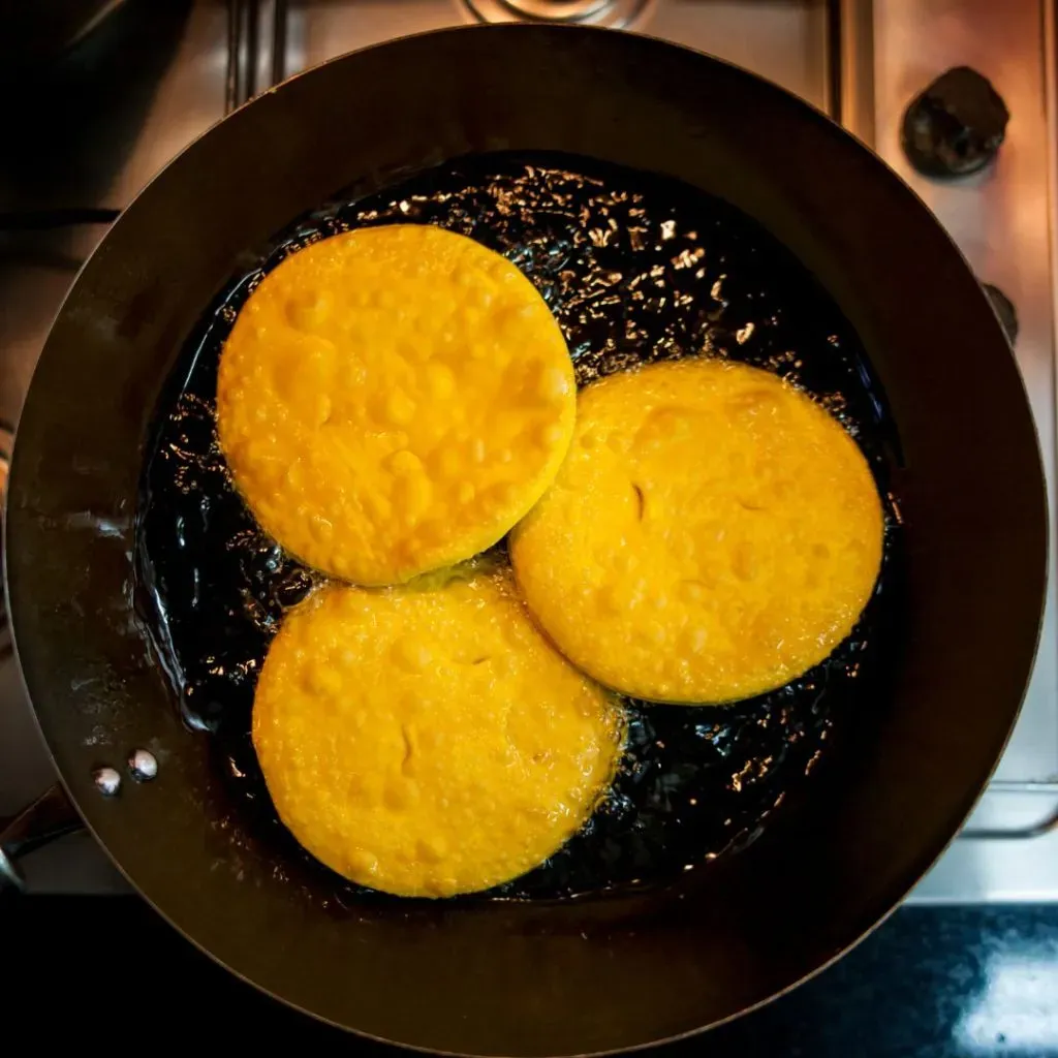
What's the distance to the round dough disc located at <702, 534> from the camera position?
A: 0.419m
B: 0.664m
A

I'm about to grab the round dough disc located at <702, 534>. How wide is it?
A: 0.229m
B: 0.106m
B

